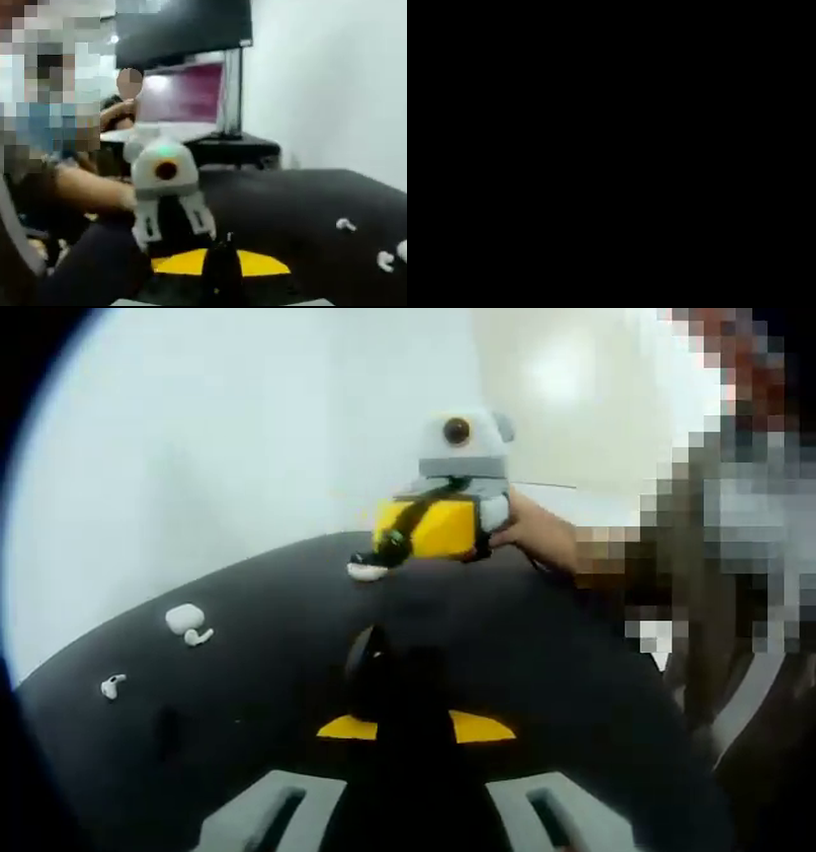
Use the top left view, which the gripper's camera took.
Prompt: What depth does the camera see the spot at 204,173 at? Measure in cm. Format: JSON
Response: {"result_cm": 61.3}

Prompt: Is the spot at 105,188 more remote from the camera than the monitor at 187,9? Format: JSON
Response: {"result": false}

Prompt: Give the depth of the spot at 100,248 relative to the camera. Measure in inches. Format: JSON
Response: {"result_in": 9.1}

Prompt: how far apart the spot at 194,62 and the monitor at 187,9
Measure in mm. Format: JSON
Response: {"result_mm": 200}

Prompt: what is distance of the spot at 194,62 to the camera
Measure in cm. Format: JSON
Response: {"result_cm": 73.0}

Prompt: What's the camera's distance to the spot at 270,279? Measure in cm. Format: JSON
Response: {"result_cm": 7.4}

